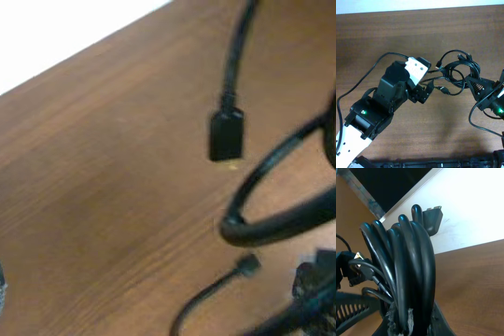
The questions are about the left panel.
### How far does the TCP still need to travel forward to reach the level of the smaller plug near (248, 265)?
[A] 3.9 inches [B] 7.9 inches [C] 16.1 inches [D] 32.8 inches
[B]

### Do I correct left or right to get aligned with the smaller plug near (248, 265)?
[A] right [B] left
[A]

